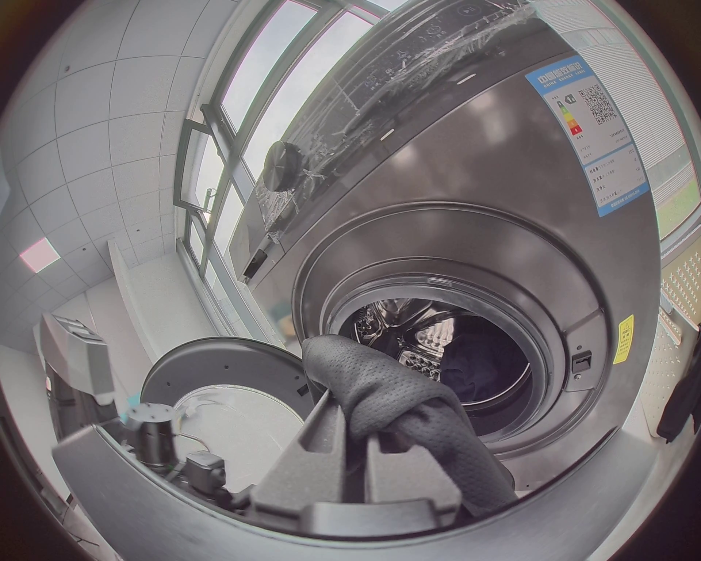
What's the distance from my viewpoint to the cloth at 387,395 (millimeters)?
65 mm
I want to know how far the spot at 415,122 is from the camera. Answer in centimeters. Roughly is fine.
11 cm
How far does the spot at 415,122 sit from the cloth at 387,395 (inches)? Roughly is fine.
7 in
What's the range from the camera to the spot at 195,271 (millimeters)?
3102 mm
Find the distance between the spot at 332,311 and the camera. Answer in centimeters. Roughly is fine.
26 cm
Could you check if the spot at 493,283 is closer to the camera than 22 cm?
yes
